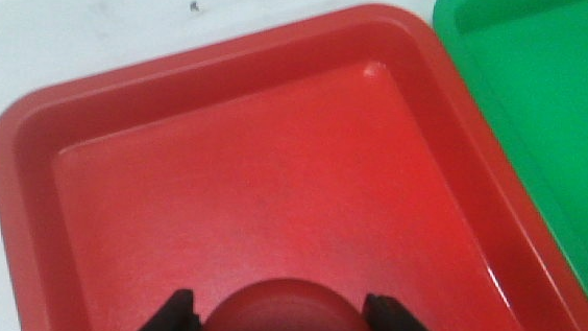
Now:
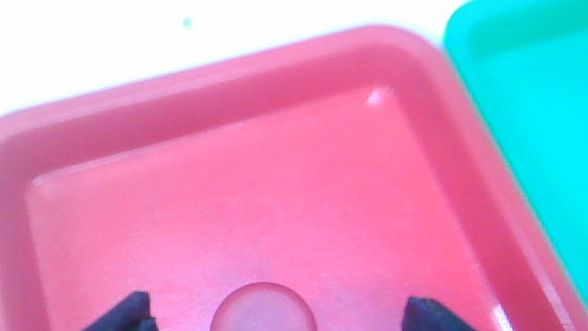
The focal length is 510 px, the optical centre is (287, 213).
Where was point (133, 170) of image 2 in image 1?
[148, 141]
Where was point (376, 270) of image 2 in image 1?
[372, 227]
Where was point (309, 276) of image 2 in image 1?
[310, 232]
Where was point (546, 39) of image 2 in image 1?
[528, 13]
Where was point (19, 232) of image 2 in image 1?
[48, 197]
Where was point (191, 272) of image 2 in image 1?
[204, 230]
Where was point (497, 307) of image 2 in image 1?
[482, 257]
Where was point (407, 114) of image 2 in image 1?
[398, 85]
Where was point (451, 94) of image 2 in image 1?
[438, 64]
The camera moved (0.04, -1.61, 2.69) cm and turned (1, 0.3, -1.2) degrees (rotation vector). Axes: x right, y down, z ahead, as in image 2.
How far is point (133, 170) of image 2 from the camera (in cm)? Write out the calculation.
In image 1: (148, 141)
Lens distortion: small
With the camera's turn undone = (148, 141) rotated by (-1, -0.3, 1.2) degrees = (147, 147)
Disparity in y = 147 - 170 = -23 px
Pixels from centre = 147 - 213 = -66 px
Depth = (focal length * move down - pixels from centre * move ahead) / disparity = (510 * (-1.61) - (-66) * 2.69) / (-23) = (-821.1 - (-177.54)) / (-23) = -643.56 / (-23) = 28.0 cm
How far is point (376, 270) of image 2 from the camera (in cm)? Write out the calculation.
In image 1: (372, 227)
Lens distortion: small
With the camera's turn undone = (372, 227) rotated by (-1, -0.3, 1.2) degrees = (369, 238)
Disparity in y = 238 - 270 = -32 px
Pixels from centre = 238 - 213 = 25 px
Depth = (focal length * move down - pixels from centre * move ahead) / disparity = (510 * (-1.61) - 25 * 2.69) / (-32) = (-821.1 - 67.25) / (-32) = -888.35 / (-32) = 27.8 cm
